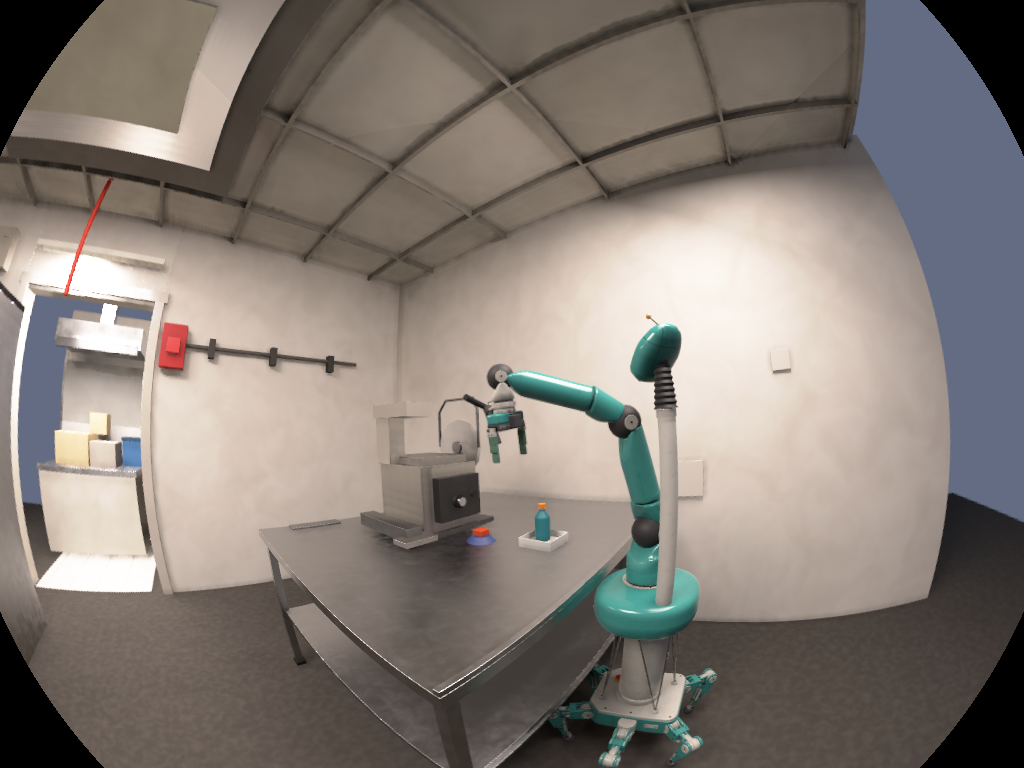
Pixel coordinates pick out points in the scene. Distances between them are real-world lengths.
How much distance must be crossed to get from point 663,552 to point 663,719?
737 mm

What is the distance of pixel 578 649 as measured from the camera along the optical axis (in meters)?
1.126

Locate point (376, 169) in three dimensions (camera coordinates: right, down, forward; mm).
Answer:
(-929, -1471, 1864)

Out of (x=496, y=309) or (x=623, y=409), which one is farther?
(x=496, y=309)

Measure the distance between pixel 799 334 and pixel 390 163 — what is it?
109.80 inches

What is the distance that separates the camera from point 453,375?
3100 mm

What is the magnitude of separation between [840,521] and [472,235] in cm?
356.0

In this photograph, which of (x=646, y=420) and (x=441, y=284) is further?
(x=441, y=284)

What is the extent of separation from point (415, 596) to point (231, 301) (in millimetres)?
2907

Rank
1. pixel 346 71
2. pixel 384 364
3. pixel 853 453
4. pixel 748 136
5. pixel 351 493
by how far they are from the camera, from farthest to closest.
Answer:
pixel 384 364 > pixel 351 493 > pixel 748 136 > pixel 853 453 > pixel 346 71

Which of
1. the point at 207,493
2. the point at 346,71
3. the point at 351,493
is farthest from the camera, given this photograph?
the point at 351,493

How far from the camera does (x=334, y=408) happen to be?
3.009 m

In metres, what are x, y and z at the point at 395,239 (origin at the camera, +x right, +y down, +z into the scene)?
(-1.078, -1.337, 2.804)

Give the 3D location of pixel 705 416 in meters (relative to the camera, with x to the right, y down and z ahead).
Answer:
(1.160, 0.195, 1.792)

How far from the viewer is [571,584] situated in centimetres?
94.9

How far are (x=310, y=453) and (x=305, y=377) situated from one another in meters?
0.718

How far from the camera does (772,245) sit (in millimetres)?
1548

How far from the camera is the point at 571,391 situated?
942 millimetres

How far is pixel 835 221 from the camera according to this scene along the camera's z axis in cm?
125.1

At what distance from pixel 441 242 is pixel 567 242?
1.221 metres

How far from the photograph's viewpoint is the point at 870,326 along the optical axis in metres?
1.147

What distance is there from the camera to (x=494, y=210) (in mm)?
2510

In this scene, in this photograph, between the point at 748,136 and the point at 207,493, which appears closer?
the point at 748,136
